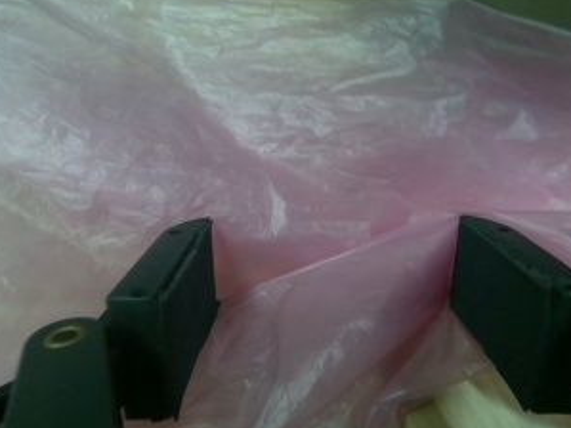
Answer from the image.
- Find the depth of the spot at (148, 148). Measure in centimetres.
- 13.5 cm.
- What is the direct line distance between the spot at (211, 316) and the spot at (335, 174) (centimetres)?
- 5.9 cm.
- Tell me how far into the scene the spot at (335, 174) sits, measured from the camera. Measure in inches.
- 5.0 in.
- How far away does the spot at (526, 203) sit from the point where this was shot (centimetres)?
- 12.6 cm.
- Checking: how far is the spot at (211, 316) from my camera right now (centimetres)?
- 9.2 cm.
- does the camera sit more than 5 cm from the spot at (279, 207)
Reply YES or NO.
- YES.
